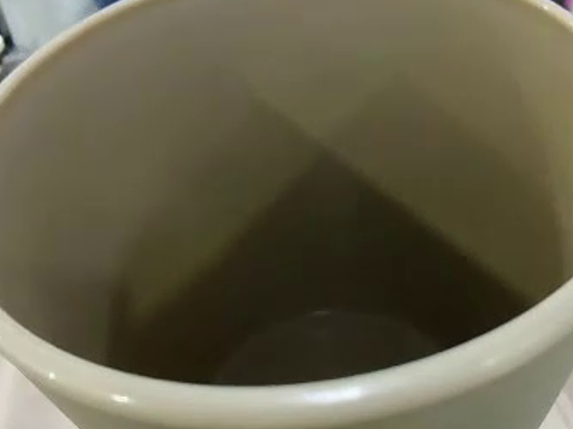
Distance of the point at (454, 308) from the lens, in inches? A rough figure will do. 5 in
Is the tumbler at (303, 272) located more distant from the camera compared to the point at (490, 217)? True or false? true
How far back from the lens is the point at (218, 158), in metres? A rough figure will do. 0.12 m
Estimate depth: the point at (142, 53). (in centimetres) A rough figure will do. 11 cm
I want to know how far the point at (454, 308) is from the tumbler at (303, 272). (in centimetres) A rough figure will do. 4 cm
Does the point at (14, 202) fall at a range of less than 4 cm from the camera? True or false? false
